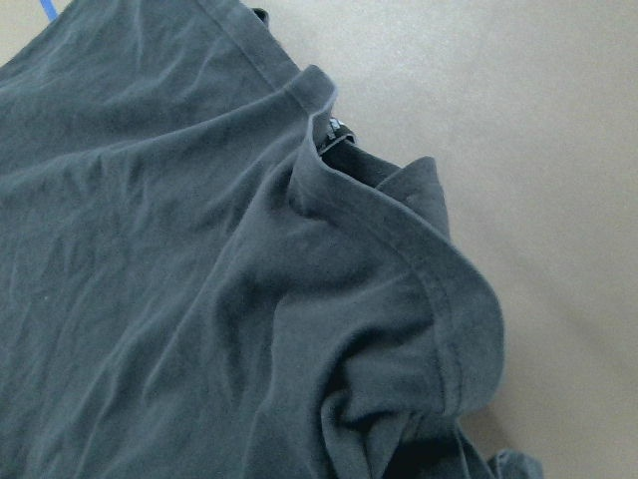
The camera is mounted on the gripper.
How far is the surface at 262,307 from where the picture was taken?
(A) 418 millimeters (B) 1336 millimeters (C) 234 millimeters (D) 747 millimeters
C
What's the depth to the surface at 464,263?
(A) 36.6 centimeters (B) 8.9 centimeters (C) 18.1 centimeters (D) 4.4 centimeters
C
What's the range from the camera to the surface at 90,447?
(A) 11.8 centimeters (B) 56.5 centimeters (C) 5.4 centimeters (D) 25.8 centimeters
D
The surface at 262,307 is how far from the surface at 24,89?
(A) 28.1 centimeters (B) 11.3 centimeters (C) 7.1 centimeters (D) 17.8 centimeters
A
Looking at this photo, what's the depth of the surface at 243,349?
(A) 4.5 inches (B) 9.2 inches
B
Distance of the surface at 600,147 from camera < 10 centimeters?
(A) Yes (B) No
B
